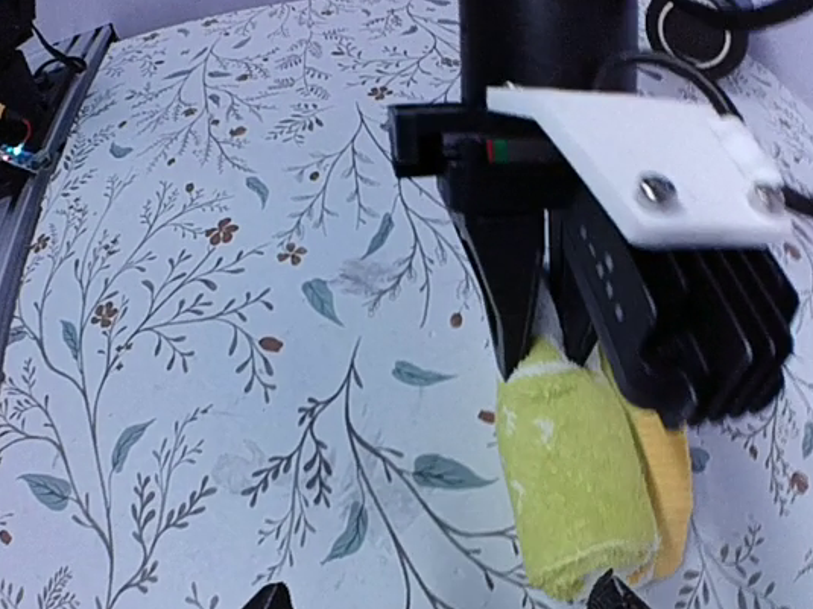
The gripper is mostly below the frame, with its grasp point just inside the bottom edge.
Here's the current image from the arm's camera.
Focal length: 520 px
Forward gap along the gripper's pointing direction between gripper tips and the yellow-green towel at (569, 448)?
6.4 centimetres or so.
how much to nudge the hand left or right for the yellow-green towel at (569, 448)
4.1 centimetres to the right, approximately.
